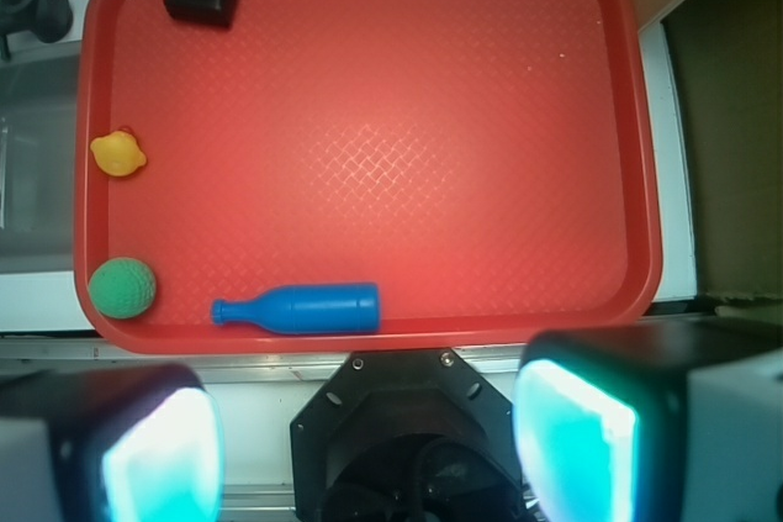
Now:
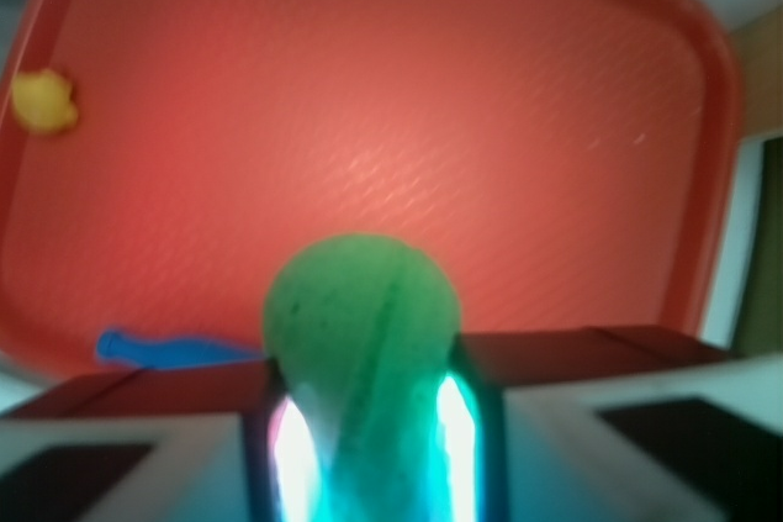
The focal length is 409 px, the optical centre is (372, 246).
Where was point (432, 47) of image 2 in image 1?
[389, 36]
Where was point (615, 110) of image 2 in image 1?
[537, 40]
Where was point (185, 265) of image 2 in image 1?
[257, 243]
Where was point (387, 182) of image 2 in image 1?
[387, 139]
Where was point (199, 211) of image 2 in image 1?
[256, 200]
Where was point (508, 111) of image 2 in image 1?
[458, 64]
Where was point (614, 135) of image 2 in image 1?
[542, 58]
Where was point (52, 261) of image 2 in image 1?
[154, 270]
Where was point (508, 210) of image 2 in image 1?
[481, 134]
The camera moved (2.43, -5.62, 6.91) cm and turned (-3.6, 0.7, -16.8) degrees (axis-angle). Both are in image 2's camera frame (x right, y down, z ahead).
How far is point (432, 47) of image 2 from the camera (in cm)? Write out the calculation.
Match in image 1: (389, 36)
Lens distortion: small
Without the rotation = (389, 36) rotated by (3.6, -0.7, 16.8) degrees = (450, 17)
Disparity in y = 17 - 47 = -30 px
Pixels from centre = 17 - 246 = -229 px
Depth = (focal length × move down - pixels from centre × move ahead) / disparity = (409 × (-5.62) - (-229) × 6.91) / (-30) = (-2298.58 - (-1582.39)) / (-30) = -716.19 / (-30) = 23.9 cm
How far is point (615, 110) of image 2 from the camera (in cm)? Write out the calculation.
Match in image 1: (537, 40)
Lens distortion: too large to triangulate
Depth by eye ≈ 23.9 cm
